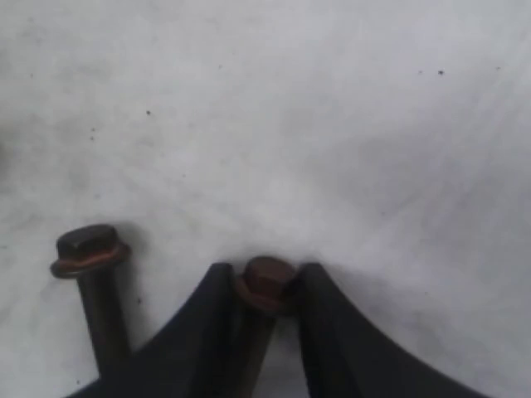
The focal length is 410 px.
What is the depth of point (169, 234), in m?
0.128
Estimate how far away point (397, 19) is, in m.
0.119
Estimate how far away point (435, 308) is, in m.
0.130
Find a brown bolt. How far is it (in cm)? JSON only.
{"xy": [91, 250], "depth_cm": 11.6}
